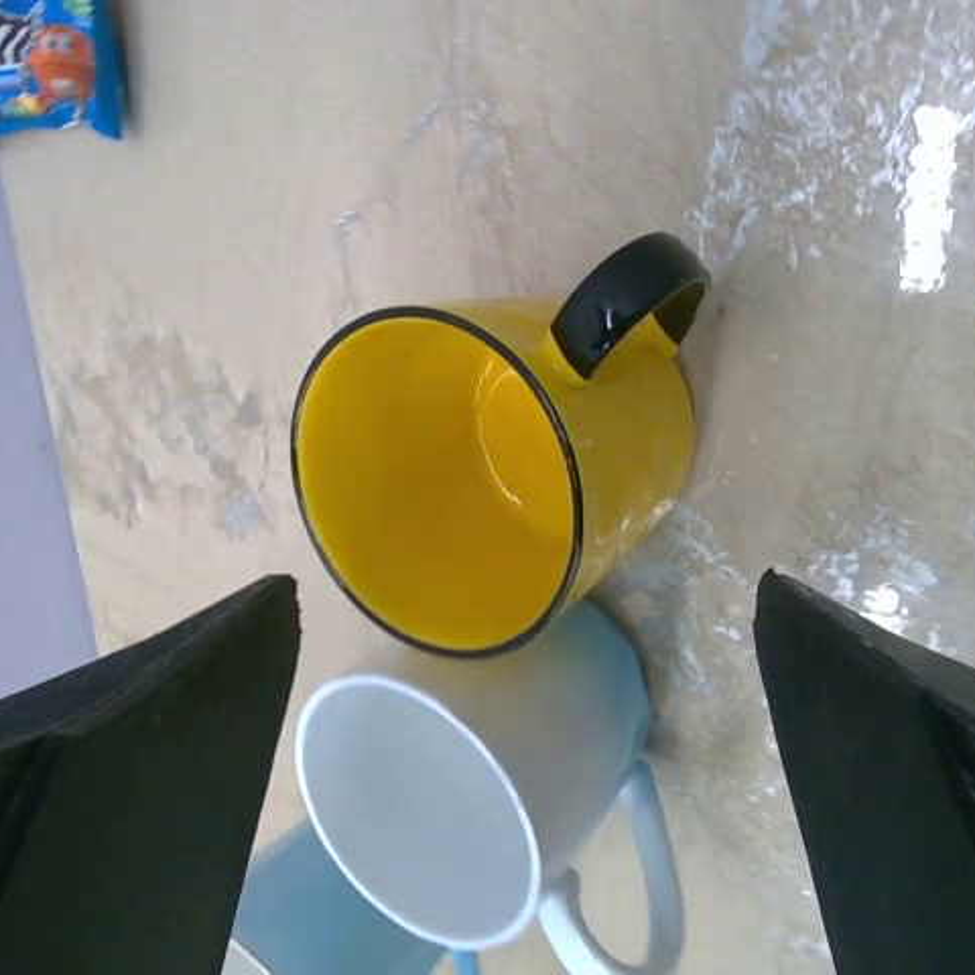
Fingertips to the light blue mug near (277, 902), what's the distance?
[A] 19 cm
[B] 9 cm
[A]
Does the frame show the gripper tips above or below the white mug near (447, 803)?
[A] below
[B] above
[B]
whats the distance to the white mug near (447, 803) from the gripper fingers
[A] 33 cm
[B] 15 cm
[B]
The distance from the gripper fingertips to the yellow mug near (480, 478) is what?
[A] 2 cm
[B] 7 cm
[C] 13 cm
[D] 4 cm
[C]
